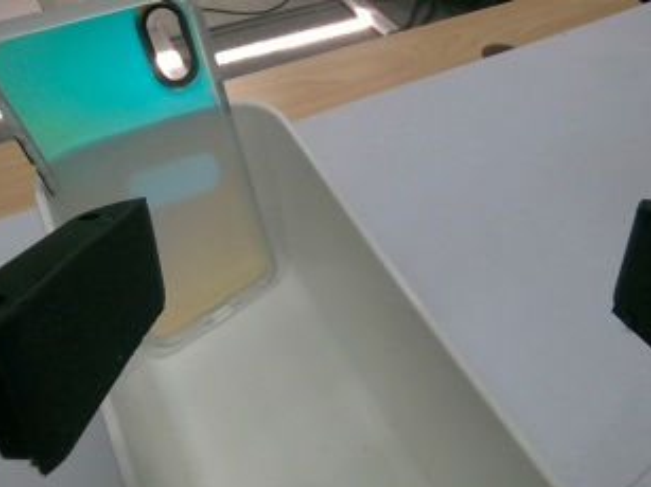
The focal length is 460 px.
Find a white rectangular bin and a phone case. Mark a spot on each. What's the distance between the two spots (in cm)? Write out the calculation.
White rectangular bin: pixel (317, 407), depth ≈ 21.7 cm
Phone case: pixel (119, 121), depth ≈ 17.1 cm
Gap across the image ≈ 14.0 cm
Depth gap = 21.7 - 17.1 = 4.6 cm
Total distance = √(gap across the image² + depth gap²) = √(14.0² + 4.6²) = 14.7 cm
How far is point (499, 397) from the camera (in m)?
0.231
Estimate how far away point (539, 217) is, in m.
0.307
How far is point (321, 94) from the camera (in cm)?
39.9
